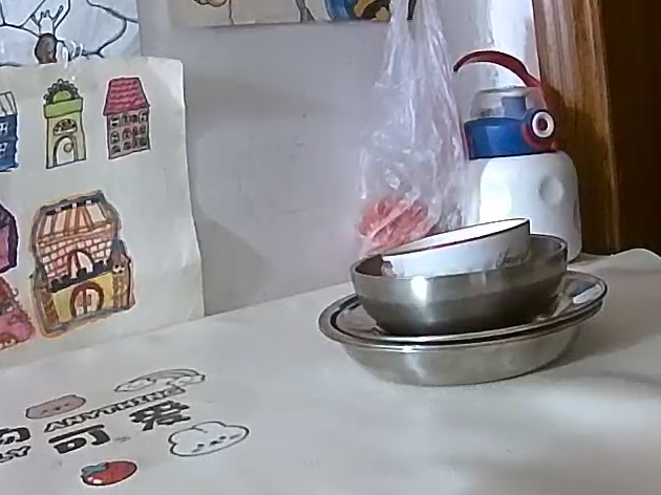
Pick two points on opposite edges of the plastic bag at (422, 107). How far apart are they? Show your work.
Actual span ≈ 7.3 cm
Edges: (372, 104), (457, 110)
Span in pixels = √((457 - 372)² + (110 - 104)²) = 85 px
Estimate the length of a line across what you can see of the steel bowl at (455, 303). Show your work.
Actual span ≈ 11.6 cm
Edges: (360, 301), (563, 276)
Span in pixels = √((563 - 360)² + (301 - 276)²) = 205 px
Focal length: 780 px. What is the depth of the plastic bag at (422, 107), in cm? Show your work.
Depth = focal length × actual span / span in pixels = 780 × 7.3 / 85 = 67.0 cm
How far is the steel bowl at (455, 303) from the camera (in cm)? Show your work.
Depth = focal length × actual span / span in pixels = 780 × 11.6 / 205 = 44.1 cm
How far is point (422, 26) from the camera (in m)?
0.619
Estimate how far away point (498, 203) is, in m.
0.658
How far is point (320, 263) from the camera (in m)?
0.715
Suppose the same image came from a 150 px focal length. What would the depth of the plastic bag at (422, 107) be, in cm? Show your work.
Depth = focal length × actual span / span in pixels = 150 × 7.3 / 85 = 12.9 cm
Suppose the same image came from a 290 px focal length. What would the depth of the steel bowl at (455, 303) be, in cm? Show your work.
Depth = focal length × actual span / span in pixels = 290 × 11.6 / 205 = 16.4 cm
